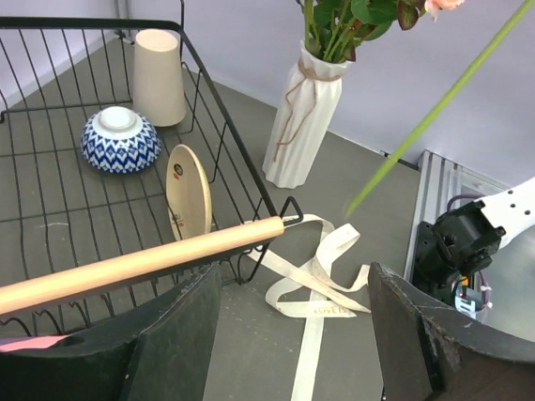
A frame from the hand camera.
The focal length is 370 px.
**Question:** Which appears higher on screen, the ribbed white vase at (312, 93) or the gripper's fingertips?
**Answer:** The ribbed white vase at (312, 93)

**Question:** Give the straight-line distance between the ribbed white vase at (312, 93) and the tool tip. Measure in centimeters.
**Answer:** About 39.4 centimeters

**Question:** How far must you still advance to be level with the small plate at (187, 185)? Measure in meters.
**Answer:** About 0.289 meters

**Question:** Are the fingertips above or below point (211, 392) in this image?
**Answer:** Above

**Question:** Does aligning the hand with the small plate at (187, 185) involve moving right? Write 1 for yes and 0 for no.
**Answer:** 0

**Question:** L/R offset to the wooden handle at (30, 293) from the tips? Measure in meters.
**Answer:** 0.189 meters to the left

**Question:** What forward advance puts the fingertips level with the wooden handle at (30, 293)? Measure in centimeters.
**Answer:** About 4.7 centimeters

